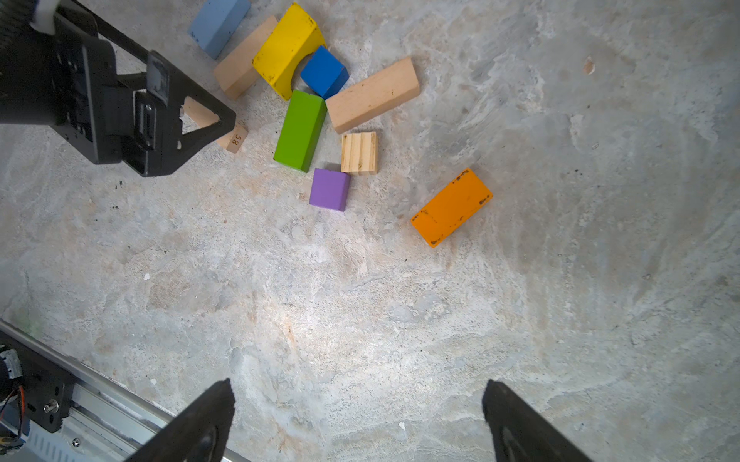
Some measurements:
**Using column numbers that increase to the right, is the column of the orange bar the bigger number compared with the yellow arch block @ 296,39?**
Yes

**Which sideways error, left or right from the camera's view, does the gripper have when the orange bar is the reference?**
Left

